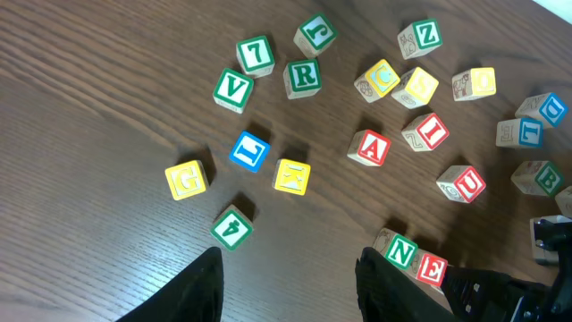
the yellow cube near x=185, y=174 how wide
a: 3.2 cm b: 21.2 cm c: 11.3 cm d: 6.1 cm
Answer:
a
What's the 3D distance the yellow-topped cube near x=414, y=92 to the yellow cube near x=185, y=174?
a: 91.7 cm b: 178.3 cm c: 47.2 cm d: 24.2 cm
Answer:
d
Give your best guess for how wide the yellow-topped cube near x=414, y=92 is.
a: 7.7 cm b: 3.6 cm c: 5.3 cm
Answer:
b
Camera distance of the yellow cube near x=185, y=174?
a: 71.2 cm b: 26.3 cm c: 43.3 cm
Answer:
b
I need the width of the red-lettered wooden cube near x=461, y=183.
a: 2.1 cm b: 8.1 cm c: 4.1 cm
Answer:
c
Please report the distance between the lens and the red-lettered wooden cube near x=461, y=183.
a: 46.1 cm b: 30.9 cm
Answer:
b
